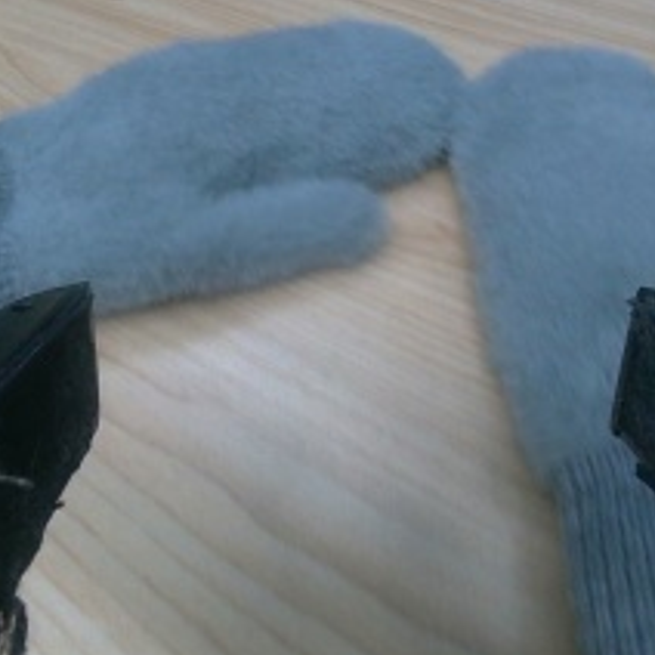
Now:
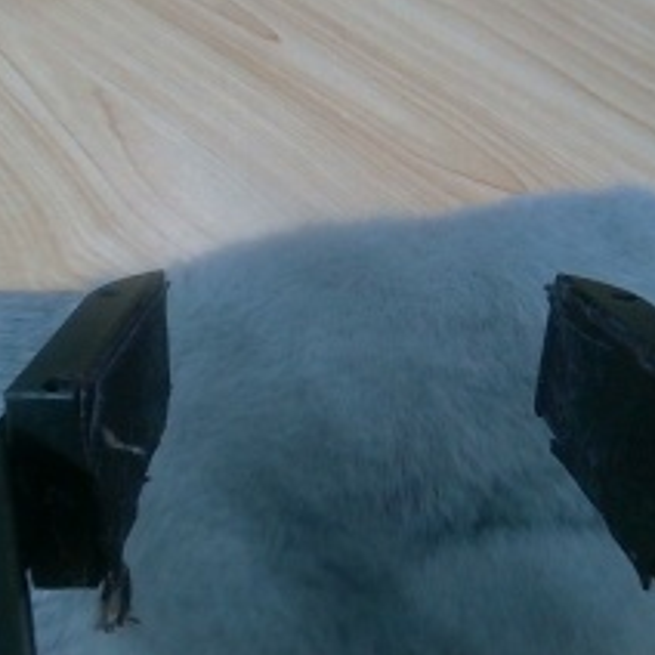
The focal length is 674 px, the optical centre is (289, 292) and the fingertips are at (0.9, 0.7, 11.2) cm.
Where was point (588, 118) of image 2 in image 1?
[334, 7]
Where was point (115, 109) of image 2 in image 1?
[12, 53]
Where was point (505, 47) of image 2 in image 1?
out of view
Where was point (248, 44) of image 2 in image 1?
[100, 3]
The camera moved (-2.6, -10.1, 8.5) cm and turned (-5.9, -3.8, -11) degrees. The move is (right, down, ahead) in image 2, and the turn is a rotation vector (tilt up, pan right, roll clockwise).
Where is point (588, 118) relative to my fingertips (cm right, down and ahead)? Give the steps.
Match in image 1: (334, 7)
Lens distortion: small
Without the rotation = (334, 7) rotated by (5.9, 3.8, 11) degrees = (446, -62)
Shift in y = -62 - 118 = -180 px
Pixels from centre = -62 - 292 = -354 px
Depth = (focal length * move down - pixels from centre * move ahead) / shift = (674 * (-10.1) - (-354) * 8.5) / (-180) = (-6807.4 - (-3009)) / (-180) = -3798.4 / (-180) = 21.1 cm
Right of the camera = (x - centre x) * depth / focal length = (588 - 289) * 21.1 / 674 = 9.4 cm
Down from the camera = (y - centre y) * depth / focal length = (118 - 292) * 21.1 / 674 = -5.4 cm
Offset = (right, down, depth) - fingertips = (9.4, -5.4, 21.1) - (0.9, 0.7, 11.2) = (8.5, -6.1, 9.9) cm
Between the fingers? no
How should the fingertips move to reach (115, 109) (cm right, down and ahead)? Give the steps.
Match in image 1: (12, 53)
Lens distortion: small
Without the rotation = (12, 53) rotated by (5.9, 3.8, 11) degrees = (109, -68)
Shift in y = -68 - 109 = -177 px
Pixels from centre = -68 - 292 = -360 px
Depth = (focal length * move down - pixels from centre * move ahead) / shift = (674 * (-10.1) - (-360) * 8.5) / (-177) = (-6807.4 - (-3060)) / (-177) = -3747.4 / (-177) = 21.2 cm
Right of the camera = (x - centre x) * depth / focal length = (115 - 289) * 21.2 / 674 = -5.5 cm
Down from the camera = (y - centre y) * depth / focal length = (109 - 292) * 21.2 / 674 = -5.8 cm
Offset = (right, down, depth) - fingertips = (-5.5, -5.8, 21.2) - (0.9, 0.7, 11.2) = (-6.4, -6.5, 10.0) cm
Between the fingers? no
